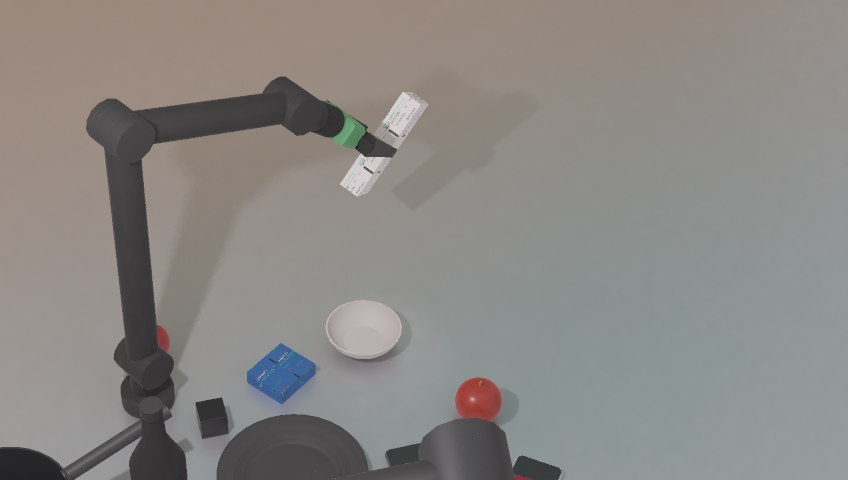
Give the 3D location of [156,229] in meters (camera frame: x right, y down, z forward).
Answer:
(-0.470, -0.018, 2.666)

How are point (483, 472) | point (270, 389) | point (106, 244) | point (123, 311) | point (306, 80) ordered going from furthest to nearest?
point (306, 80)
point (106, 244)
point (270, 389)
point (123, 311)
point (483, 472)

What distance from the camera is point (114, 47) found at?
120.31 inches

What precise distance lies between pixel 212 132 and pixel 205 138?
0.767m

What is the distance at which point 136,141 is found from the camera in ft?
6.557

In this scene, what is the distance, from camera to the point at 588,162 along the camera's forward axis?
2.855 m

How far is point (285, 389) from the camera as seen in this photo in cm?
237.0

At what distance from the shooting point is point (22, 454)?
215.7cm

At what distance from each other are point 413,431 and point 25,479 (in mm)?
584

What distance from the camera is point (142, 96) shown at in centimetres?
294.2

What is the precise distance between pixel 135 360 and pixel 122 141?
434 mm

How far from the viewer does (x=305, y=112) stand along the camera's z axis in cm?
218.6

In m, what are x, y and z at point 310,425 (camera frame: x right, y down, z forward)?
(-0.175, 0.285, 2.335)

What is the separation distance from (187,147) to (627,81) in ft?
2.914

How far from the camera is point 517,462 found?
2307 millimetres

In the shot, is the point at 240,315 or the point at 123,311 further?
the point at 240,315

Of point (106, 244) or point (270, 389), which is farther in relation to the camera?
point (106, 244)
